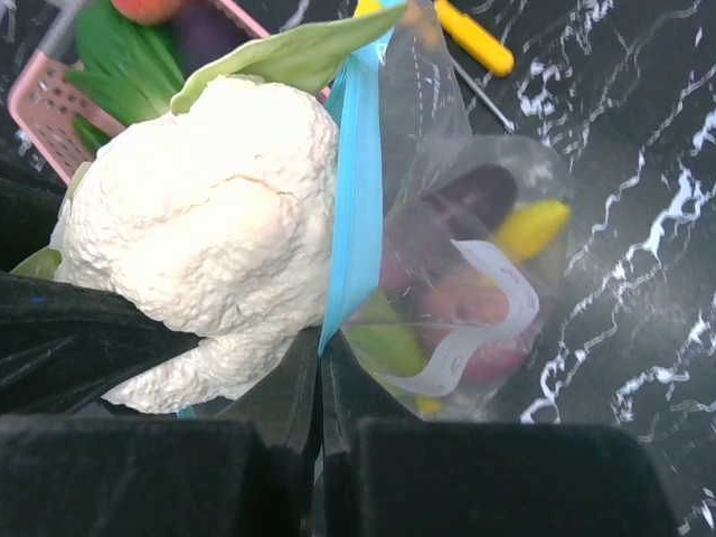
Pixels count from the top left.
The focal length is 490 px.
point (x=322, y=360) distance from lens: 0.114 meters
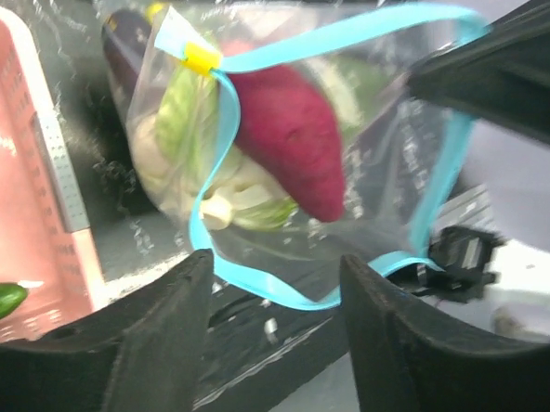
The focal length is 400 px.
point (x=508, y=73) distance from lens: 0.166 meters
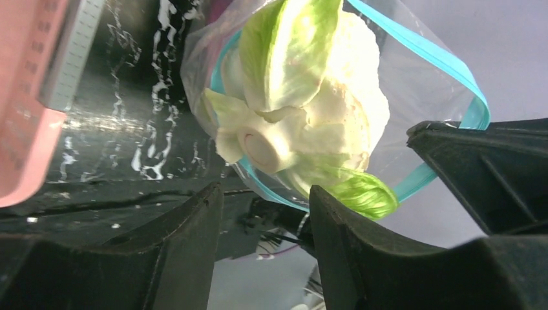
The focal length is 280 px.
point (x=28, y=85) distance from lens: 0.187 meters
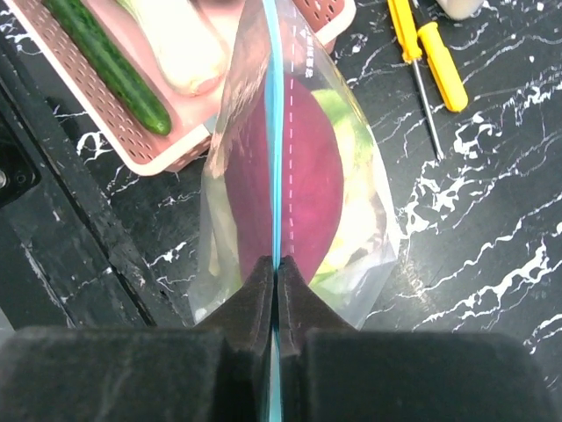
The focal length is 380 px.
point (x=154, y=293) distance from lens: 0.375 meters
